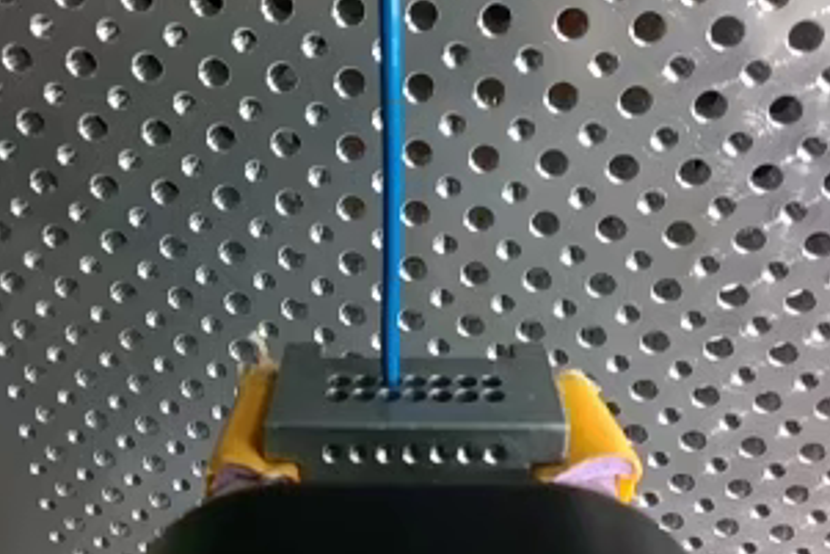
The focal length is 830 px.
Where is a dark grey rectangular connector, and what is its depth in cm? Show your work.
Pixel: (467, 425)
Edge pixels: (268, 413), (563, 413)
Span in the image = 563 - 268 = 295 px
Physical span ~ 4.0 cm
Distance = focal length * physical span / span in the image = 830 * 4.0 / 295 = 11.3 cm
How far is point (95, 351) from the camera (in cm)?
30.4
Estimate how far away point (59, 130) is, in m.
0.259
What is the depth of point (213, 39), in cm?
23.7
